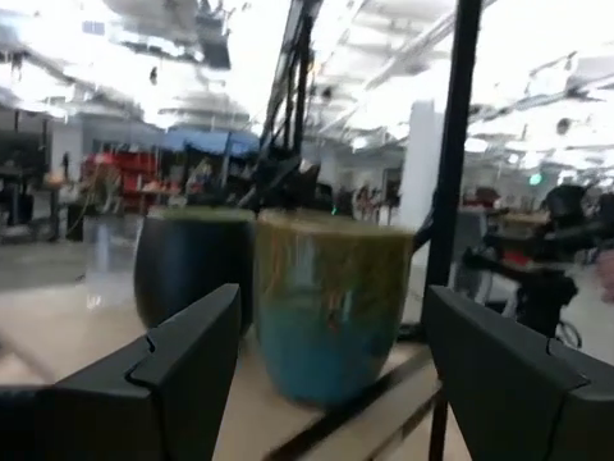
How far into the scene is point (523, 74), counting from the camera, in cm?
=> I'd say 427.7 cm.
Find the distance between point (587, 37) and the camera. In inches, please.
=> I'd estimate 141.8 in.
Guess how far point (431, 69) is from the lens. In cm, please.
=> About 449.6 cm.
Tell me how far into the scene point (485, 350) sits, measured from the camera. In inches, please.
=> Looks like 3.0 in.
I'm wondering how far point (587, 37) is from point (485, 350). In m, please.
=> About 4.593 m, straight-line.
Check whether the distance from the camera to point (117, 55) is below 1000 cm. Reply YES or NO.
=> YES
